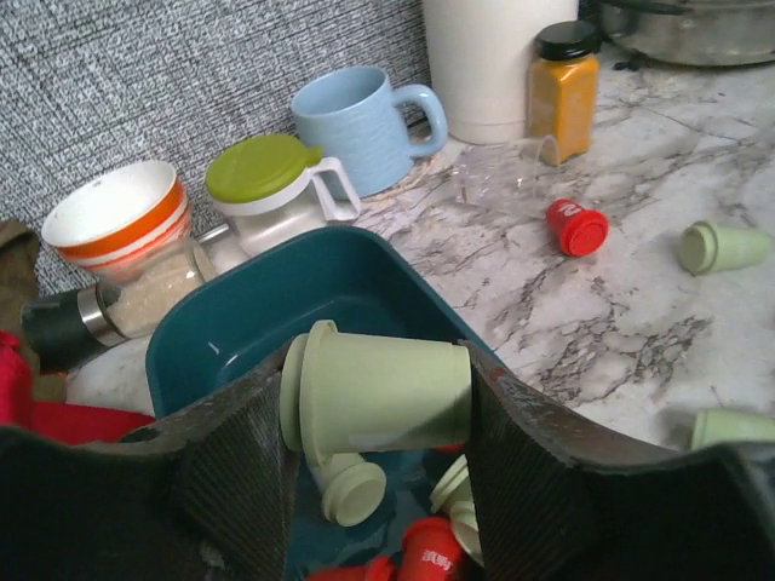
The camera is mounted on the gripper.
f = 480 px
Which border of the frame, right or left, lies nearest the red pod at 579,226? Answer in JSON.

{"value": "right"}

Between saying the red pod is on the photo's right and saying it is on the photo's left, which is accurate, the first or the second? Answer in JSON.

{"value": "the first"}

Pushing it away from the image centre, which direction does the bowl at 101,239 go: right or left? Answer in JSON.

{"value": "left"}

